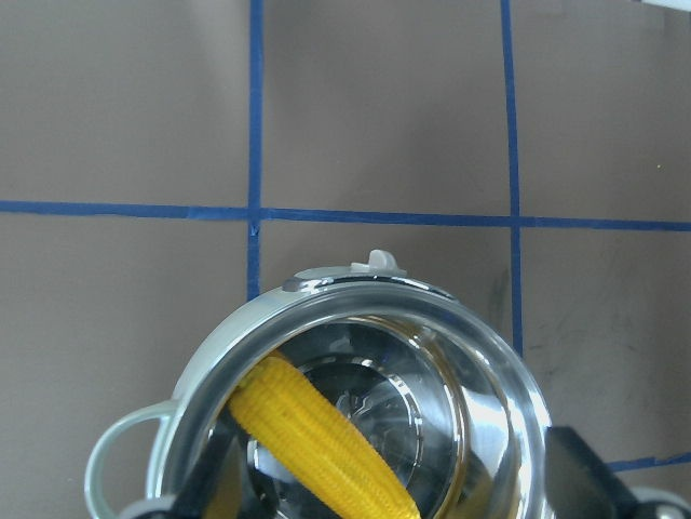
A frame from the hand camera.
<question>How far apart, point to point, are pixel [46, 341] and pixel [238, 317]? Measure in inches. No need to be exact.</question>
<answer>6</answer>
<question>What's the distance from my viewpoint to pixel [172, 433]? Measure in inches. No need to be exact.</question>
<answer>10</answer>
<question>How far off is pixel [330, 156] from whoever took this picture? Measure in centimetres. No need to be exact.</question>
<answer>43</answer>
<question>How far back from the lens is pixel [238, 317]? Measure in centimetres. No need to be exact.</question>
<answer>32</answer>
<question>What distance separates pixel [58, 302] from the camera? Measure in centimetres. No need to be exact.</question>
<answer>37</answer>
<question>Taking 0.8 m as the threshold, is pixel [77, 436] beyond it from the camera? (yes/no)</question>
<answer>no</answer>
